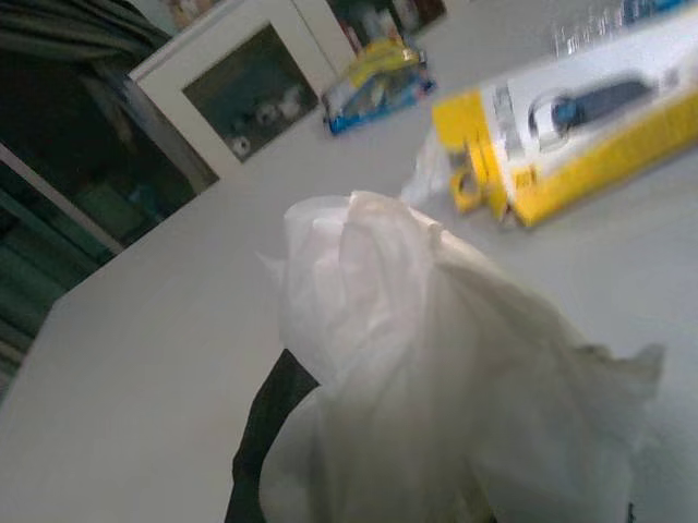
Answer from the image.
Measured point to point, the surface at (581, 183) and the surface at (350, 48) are eight hundred sixty-two millimetres apart.
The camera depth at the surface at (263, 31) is nine hundred thirteen millimetres.
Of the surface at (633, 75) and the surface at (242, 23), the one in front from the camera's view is the surface at (633, 75).
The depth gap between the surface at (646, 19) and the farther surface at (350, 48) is six hundred eighty-eight millimetres.
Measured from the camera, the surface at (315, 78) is nine hundred eighty-eight millimetres away.
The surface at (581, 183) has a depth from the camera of two hundred forty-two millimetres.
